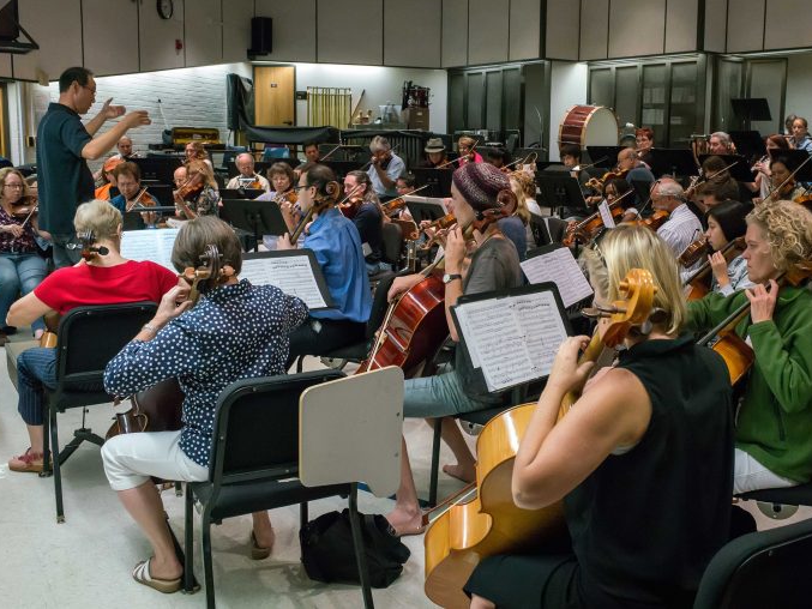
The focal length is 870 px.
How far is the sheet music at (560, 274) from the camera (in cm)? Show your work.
Edges: (540, 253), (570, 307)
True span ~ 25.4 cm
Span in pixels = sqrt((570 - 540)**2 + (307 - 253)**2) = 62 px
Distance from the camera = focal length * true span / span in pixels = 870 * 25.4 / 62 = 356.4 cm
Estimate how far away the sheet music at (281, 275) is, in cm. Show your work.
Edges: (243, 255), (329, 294)
True span ~ 41.6 cm
Span in pixels = sqrt((329 - 243)**2 + (294 - 255)**2) = 94 px
Distance from the camera = focal length * true span / span in pixels = 870 * 41.6 / 94 = 385.0 cm
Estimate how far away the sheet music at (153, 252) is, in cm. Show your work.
Edges: (121, 246), (173, 246)
True span ~ 25.6 cm
Span in pixels = 173 - 121 = 52 px
Distance from the camera = focal length * true span / span in pixels = 870 * 25.6 / 52 = 428.3 cm
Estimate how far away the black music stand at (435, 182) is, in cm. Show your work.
Edges: (411, 172), (453, 172)
True span ~ 38.2 cm
Span in pixels = 453 - 411 = 42 px
Distance from the camera = focal length * true span / span in pixels = 870 * 38.2 / 42 = 791.3 cm
